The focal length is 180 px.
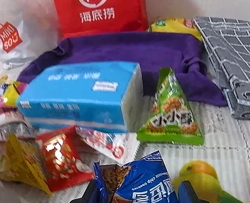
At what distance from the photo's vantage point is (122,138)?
0.623ft

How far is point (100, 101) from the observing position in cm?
17.8

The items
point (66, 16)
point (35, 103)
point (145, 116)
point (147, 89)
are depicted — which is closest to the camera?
point (35, 103)

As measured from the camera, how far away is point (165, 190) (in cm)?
9.7

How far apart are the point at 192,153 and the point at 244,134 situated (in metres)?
0.08

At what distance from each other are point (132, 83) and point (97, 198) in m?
0.14

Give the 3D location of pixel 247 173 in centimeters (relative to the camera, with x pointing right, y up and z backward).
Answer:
(12.8, -7.0, -14.3)

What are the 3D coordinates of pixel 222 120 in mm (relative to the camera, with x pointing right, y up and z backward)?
(125, -20, -206)

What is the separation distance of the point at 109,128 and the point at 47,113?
0.276ft

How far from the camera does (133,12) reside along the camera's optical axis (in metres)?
0.39

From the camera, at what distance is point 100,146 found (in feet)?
0.61

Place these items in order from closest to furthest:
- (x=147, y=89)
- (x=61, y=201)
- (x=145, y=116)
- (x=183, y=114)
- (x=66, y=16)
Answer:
(x=61, y=201) < (x=183, y=114) < (x=145, y=116) < (x=147, y=89) < (x=66, y=16)

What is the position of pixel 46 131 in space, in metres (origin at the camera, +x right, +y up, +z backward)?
(-0.113, -0.038, -0.236)

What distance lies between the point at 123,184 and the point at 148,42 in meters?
0.37

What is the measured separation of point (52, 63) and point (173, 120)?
1.102 ft

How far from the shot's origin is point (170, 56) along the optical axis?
13.78 inches

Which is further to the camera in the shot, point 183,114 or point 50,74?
point 50,74

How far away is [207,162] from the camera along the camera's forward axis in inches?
6.46

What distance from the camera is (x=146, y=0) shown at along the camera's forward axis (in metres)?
0.48

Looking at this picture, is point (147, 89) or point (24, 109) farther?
point (147, 89)

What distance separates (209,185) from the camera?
14.4 cm

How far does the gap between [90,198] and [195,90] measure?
0.665 ft
